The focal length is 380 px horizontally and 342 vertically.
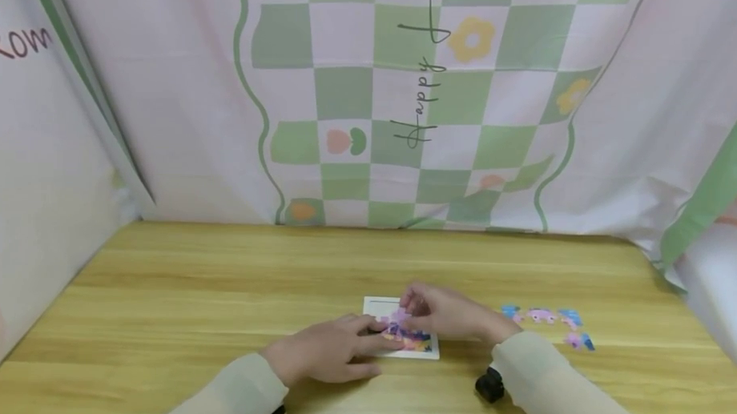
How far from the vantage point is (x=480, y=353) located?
0.545 m

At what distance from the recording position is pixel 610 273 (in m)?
0.675

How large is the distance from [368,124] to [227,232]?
1.225 feet

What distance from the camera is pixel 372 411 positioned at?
18.25 inches

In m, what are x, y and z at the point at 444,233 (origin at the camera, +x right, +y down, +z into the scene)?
(0.151, 0.058, 0.767)

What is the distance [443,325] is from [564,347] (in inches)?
7.63

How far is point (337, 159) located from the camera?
641mm

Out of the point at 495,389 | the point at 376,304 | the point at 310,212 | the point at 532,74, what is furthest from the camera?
the point at 310,212

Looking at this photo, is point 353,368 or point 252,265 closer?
point 353,368

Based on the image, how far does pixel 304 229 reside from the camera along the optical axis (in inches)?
30.40

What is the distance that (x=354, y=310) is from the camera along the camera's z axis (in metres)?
0.595

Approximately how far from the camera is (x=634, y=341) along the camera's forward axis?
0.561m

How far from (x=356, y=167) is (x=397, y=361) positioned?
341mm

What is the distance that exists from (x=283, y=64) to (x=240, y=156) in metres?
0.200

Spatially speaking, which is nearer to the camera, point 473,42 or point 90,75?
point 473,42

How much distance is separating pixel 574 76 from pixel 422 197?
30.5 cm

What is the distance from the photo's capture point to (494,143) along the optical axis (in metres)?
0.595

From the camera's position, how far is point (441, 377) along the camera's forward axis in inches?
19.97

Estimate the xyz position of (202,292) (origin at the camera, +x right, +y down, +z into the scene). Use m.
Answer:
(-0.269, 0.153, 0.618)

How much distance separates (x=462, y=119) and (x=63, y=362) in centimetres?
66.5

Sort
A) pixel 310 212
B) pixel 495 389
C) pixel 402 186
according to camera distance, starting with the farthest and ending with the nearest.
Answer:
pixel 310 212 → pixel 402 186 → pixel 495 389

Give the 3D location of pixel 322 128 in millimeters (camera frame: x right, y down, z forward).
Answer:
(-72, -138, 603)

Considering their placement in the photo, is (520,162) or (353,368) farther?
(520,162)
